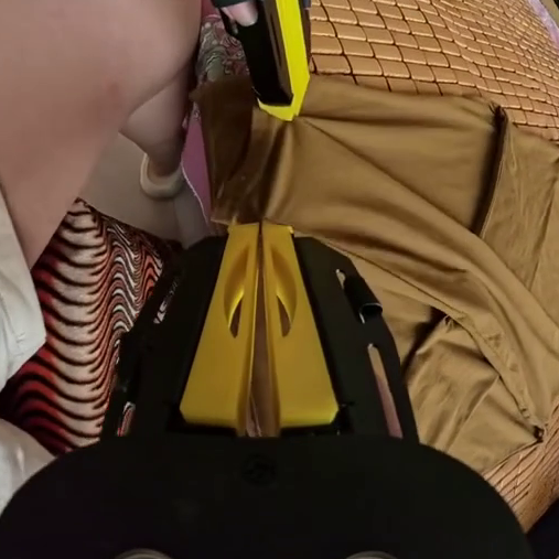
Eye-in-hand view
Estimate the camera's range to pixel <511, 352>.
[a] 138 millimetres
[b] 34 millimetres
[c] 281 millimetres
[d] 68 millimetres

c

Please report the distance between the lens and pixel <505, 96>.
[a] 307 millimetres
[b] 144 millimetres

a

I need to know which of pixel <402, 104> and pixel <473, 83> is farther from the camera.
[a] pixel <402, 104>
[b] pixel <473, 83>

b

What distance is pixel <280, 172> from the camera at?
[a] 380 millimetres
[b] 218 millimetres

b

please estimate depth for pixel <439, 45>
[a] 276 millimetres
[b] 579 millimetres

a

Depth of pixel <402, 142> from the viewer?
[a] 124 millimetres
[b] 175 millimetres
[c] 246 millimetres
[d] 346 millimetres

c

